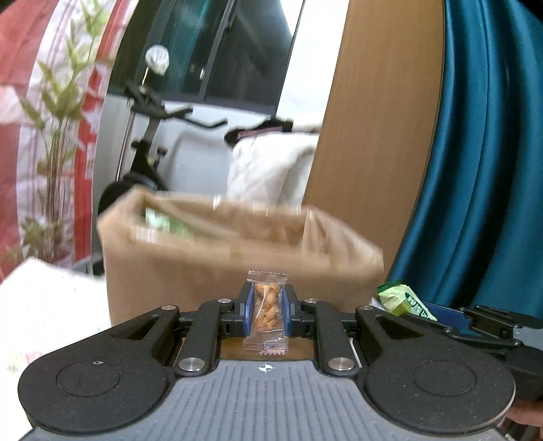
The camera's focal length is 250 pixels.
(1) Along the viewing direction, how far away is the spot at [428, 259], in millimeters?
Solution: 603 mm
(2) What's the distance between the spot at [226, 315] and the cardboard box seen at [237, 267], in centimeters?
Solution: 10.5 cm
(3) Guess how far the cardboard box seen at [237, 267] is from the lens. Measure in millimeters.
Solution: 204 mm
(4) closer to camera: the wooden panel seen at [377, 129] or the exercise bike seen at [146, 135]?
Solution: the wooden panel
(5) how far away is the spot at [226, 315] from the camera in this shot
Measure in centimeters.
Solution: 10.0 cm
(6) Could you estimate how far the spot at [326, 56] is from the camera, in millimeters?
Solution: 1070 mm
